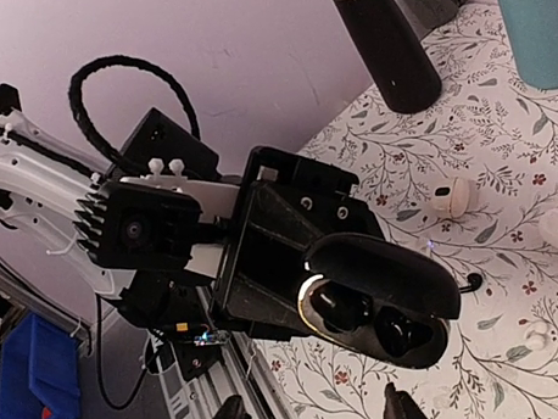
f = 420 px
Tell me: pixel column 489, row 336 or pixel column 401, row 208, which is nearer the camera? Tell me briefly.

Pixel column 489, row 336.

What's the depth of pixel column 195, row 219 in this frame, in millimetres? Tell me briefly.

About 185 mm.

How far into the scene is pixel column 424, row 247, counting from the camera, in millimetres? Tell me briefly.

That's 449 mm.

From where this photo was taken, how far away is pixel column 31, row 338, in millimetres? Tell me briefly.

It's roughly 737 mm from the lens.

